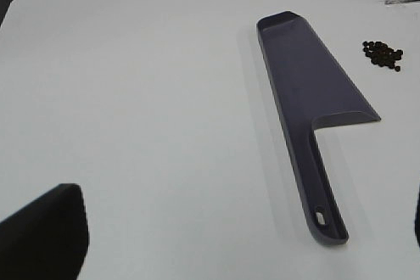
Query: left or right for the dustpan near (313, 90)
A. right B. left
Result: A
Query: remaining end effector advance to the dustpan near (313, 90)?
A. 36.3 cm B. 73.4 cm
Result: A
